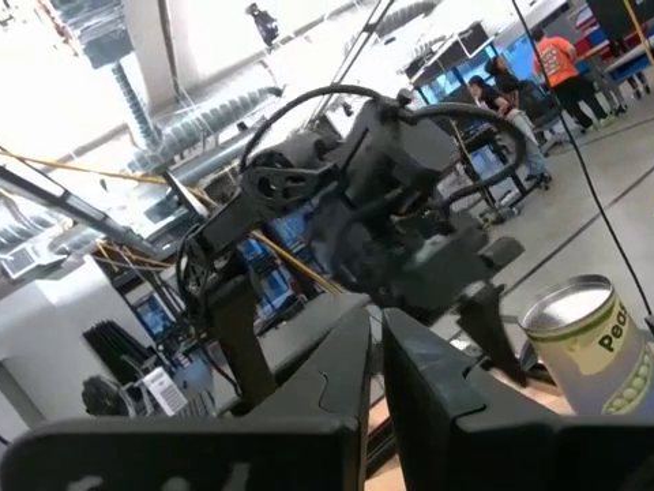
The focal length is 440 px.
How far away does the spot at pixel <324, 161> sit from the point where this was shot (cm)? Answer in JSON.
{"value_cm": 36.2}
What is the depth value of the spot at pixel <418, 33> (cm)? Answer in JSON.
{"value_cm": 473.2}
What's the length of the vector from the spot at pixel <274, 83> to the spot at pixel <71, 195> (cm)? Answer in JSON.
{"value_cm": 212.8}
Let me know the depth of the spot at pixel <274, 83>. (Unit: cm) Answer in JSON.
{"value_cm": 438.7}
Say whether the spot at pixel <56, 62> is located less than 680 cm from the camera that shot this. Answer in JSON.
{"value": true}
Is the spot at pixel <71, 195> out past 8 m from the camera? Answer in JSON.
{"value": false}
